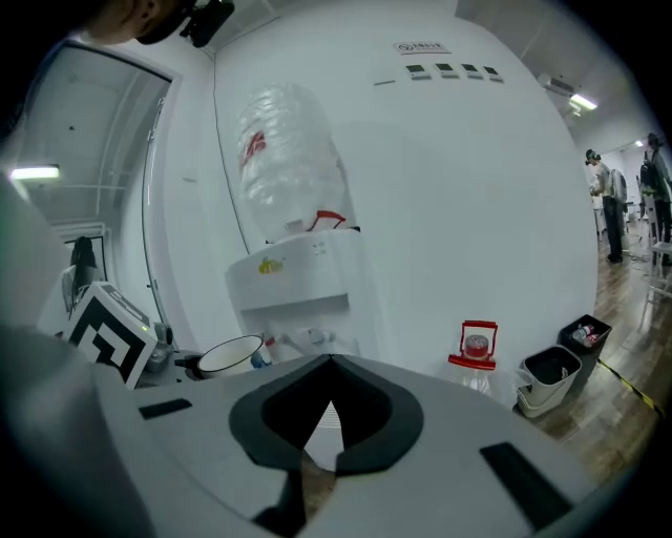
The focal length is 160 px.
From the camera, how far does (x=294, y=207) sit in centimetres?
30.3

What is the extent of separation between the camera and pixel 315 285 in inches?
9.59

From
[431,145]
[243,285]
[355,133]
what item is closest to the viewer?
[243,285]

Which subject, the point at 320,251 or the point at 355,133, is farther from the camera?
the point at 355,133

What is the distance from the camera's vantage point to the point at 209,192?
61.9cm

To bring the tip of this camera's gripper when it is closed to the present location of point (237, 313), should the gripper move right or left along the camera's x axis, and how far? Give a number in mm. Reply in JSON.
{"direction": "left", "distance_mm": 211}

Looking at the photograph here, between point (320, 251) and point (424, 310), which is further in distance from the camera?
point (424, 310)

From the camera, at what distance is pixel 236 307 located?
314mm

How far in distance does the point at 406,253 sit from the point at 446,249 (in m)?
0.126

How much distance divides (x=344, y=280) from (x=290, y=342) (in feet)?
0.637

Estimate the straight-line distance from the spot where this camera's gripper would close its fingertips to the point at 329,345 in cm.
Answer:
20.6

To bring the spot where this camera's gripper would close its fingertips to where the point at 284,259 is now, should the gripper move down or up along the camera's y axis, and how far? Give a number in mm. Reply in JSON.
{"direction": "up", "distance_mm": 74}

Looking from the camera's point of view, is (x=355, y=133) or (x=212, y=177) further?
(x=212, y=177)

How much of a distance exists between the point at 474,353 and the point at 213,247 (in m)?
1.045

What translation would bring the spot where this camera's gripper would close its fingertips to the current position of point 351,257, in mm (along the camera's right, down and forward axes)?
(31, -74, 123)

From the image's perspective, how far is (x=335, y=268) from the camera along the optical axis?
0.762 ft

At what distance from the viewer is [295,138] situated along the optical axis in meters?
0.266

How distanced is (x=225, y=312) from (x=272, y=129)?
0.800 metres

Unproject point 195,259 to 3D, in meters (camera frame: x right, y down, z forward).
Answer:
(-0.660, -0.063, 0.612)

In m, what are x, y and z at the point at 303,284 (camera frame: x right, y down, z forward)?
(-0.049, 0.019, 0.249)

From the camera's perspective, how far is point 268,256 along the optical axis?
261 millimetres

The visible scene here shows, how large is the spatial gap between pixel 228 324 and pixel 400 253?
849mm

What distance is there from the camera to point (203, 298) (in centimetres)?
61.6

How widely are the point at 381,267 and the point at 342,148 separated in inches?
16.32

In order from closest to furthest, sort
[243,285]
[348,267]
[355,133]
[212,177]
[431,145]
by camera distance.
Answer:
[348,267]
[243,285]
[431,145]
[355,133]
[212,177]

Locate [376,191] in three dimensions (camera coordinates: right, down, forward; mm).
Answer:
(128, -248, 450)

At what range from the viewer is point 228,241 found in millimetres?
624
